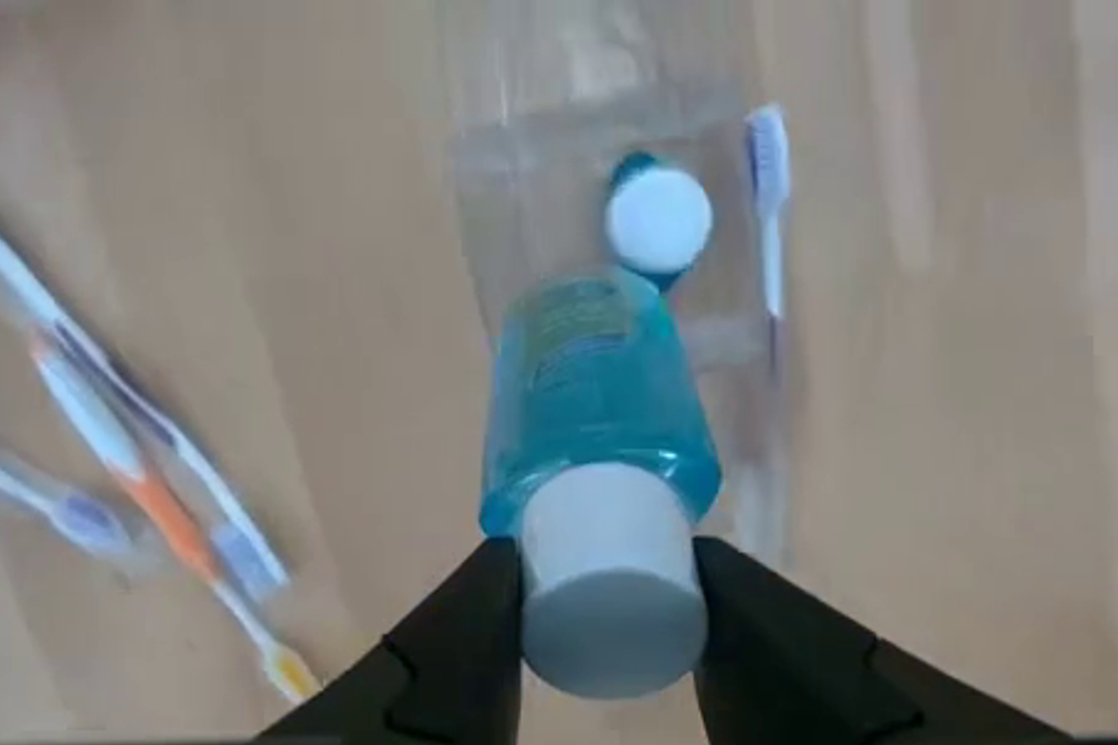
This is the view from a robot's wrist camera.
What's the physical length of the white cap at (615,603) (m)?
0.029m or so.
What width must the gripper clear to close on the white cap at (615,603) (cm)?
1.9cm
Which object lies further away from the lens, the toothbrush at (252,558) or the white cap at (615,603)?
It's the toothbrush.
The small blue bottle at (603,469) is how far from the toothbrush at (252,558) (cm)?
About 24.1cm, straight-line.
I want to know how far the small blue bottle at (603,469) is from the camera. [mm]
The small blue bottle at (603,469) sits about 105mm away.
